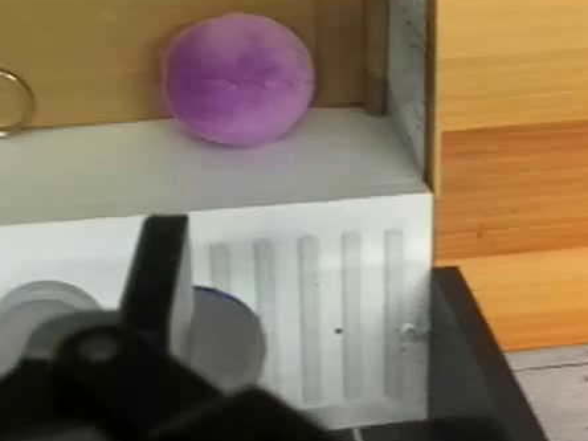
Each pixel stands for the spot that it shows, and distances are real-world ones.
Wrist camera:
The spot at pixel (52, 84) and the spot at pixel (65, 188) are 2.9 inches apart.
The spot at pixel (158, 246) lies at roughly 5.6 inches from the camera.
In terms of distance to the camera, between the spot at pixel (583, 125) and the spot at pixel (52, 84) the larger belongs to the spot at pixel (52, 84).
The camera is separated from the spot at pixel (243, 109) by 16.7 inches.
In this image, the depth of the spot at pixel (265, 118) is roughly 16.9 inches.
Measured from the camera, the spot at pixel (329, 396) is 17.4 inches away.
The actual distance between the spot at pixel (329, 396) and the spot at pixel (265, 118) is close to 5.0 inches.
